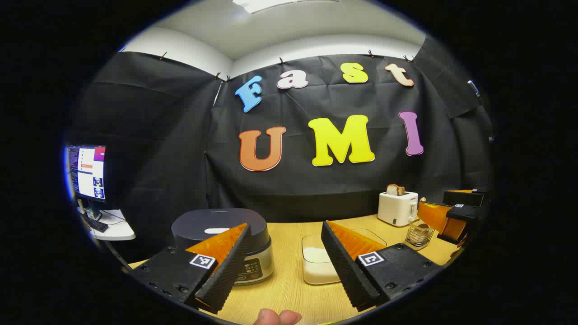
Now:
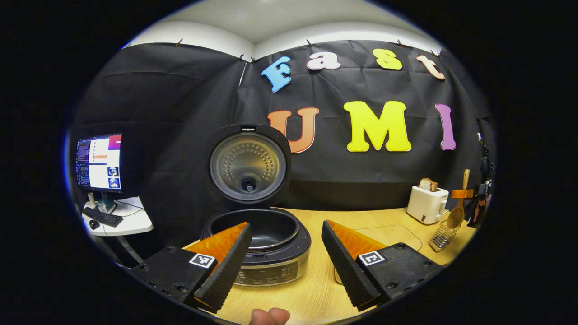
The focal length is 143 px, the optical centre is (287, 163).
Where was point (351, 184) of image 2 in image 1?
[319, 196]
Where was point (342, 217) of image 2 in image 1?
[313, 227]
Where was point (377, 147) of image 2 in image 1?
[341, 160]
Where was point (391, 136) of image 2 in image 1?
[354, 149]
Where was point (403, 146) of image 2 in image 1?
[366, 157]
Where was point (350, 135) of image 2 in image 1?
[314, 151]
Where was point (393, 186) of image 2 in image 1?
[359, 195]
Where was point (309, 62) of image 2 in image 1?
[279, 81]
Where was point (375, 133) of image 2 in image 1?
[338, 147]
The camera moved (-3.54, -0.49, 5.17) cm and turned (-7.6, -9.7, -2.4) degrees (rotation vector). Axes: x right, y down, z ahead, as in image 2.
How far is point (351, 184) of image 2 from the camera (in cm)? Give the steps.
Same point in image 1: (319, 196)
Lens distortion: small
Without the rotation = (319, 196) rotated by (7.6, 9.7, 2.4) degrees = (344, 180)
Disparity in x = 344 - 351 = -7 px, too small to triangulate
Depth ≈ 62.0 cm
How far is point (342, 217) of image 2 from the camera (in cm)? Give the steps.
Same point in image 1: (313, 227)
Lens distortion: too large to triangulate
Depth ≈ 57.1 cm
